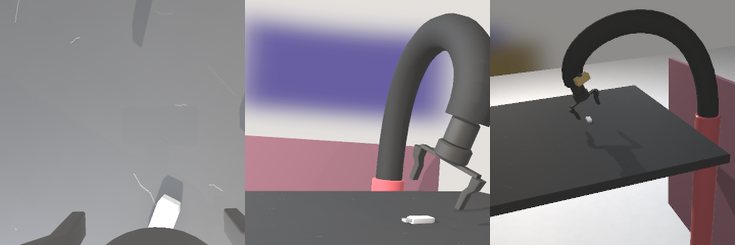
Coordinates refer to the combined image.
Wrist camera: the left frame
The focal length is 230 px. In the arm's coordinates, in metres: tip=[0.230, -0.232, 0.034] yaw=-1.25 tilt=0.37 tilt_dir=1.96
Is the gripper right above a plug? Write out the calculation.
Plug: at (165, 213)
Spot straight below the gripper: (175, 195)
Offset right in the picture ~ -0.005 m
Offset up in the picture ~ -0.011 m
Picture right, in the arm's axes = (cos(yaw), sin(yaw)) = (cos(-1.25), sin(-1.25)) = (0.315, -0.949)
Picture up, in the arm's axes = (-sin(yaw), cos(yaw)) = (0.949, 0.315)
Move = offset right * picture right + offset up * picture up = -0.005 * (0.315, -0.949) + (-0.011) * (0.949, 0.315) = (-0.012, 0.001) m
Goal = tip + move = (0.230, -0.232) + (-0.012, 0.001) = (0.218, -0.231) m
Distance to move = sqrt((-0.012)**2 + 0.001**2) = 0.012 m
Lined up (within 0.02 m)? 0.012 < 0.02, so yes
